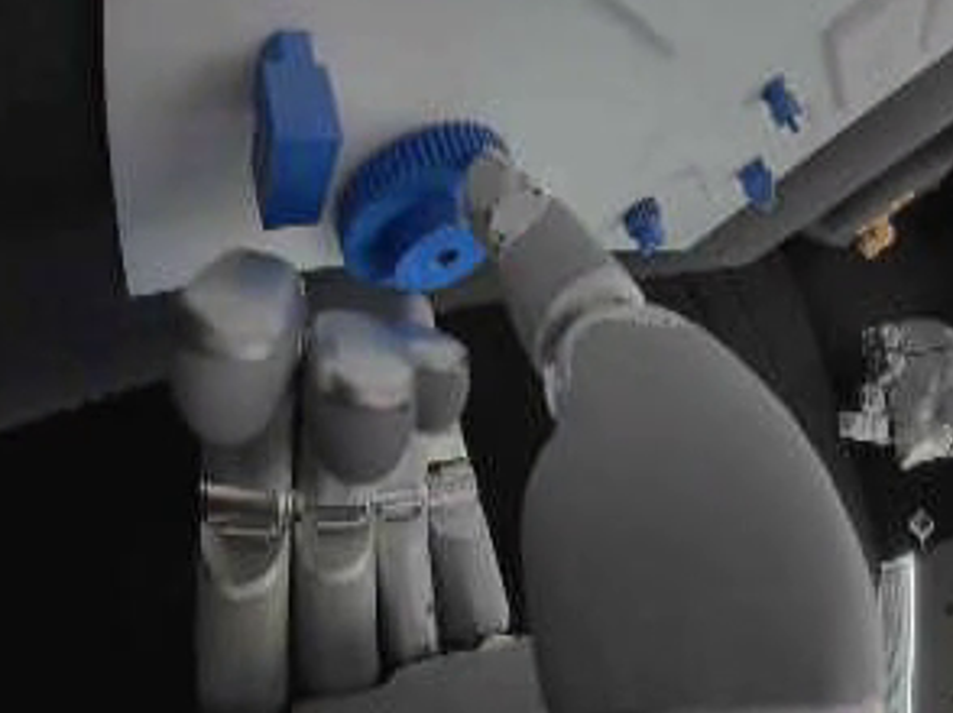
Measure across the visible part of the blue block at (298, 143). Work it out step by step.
Actual size ≈ 3.2 cm
Endpoints: (298, 30), (298, 225)
Size in the image = 225 - 30 = 195 px
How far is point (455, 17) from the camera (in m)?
0.083
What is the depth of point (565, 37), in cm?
10.1
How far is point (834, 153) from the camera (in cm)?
31.6
